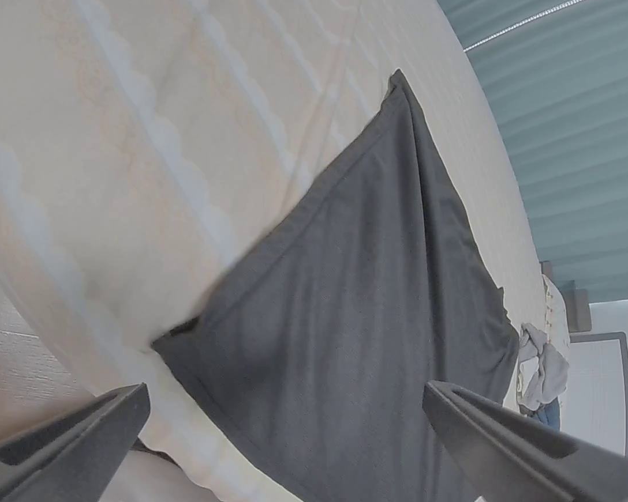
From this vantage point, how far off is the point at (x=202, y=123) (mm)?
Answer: 153 mm
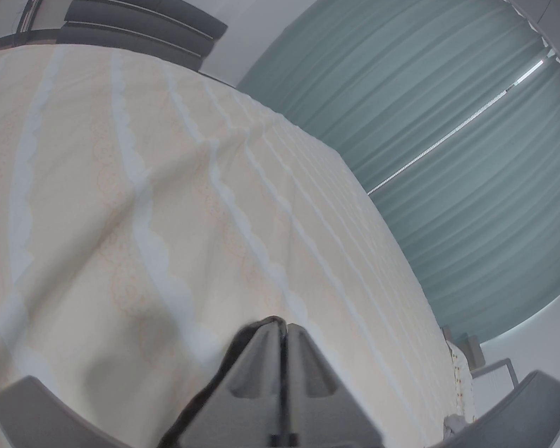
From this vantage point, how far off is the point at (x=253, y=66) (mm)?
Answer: 1537 mm
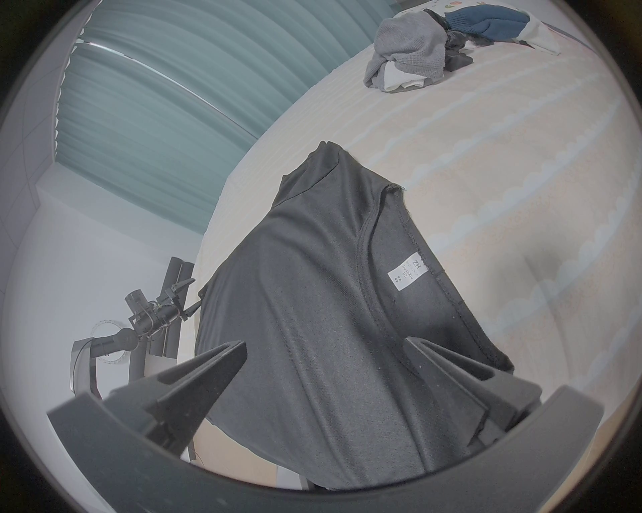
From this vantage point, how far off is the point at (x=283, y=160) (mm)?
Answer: 453 mm
